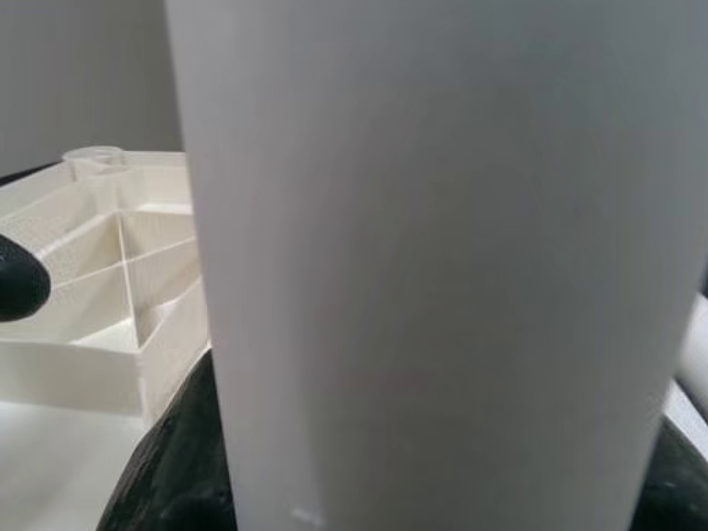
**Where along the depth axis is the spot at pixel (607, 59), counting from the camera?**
1.7 inches.

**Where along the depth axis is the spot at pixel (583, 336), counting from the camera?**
2.1 inches.

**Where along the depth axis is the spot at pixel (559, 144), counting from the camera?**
1.8 inches.

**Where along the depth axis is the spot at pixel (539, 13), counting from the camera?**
1.7 inches.

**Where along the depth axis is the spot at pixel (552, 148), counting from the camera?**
1.8 inches.

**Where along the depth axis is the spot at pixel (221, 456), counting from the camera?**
2.4 inches.

